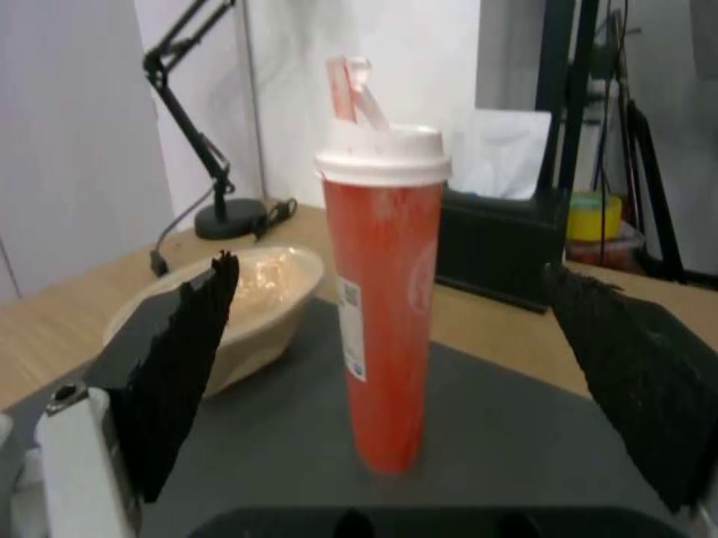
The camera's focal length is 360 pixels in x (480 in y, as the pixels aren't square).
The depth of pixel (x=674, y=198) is 240.9 centimeters.
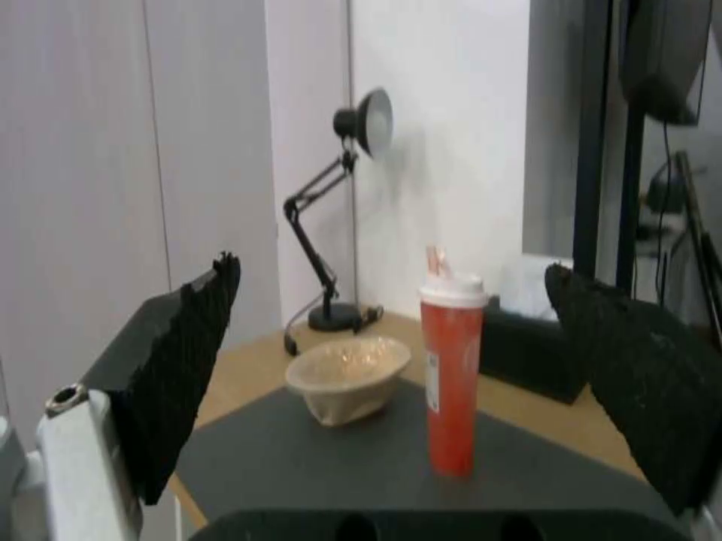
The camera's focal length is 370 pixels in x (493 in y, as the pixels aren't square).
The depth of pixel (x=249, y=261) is 136.3 centimeters.
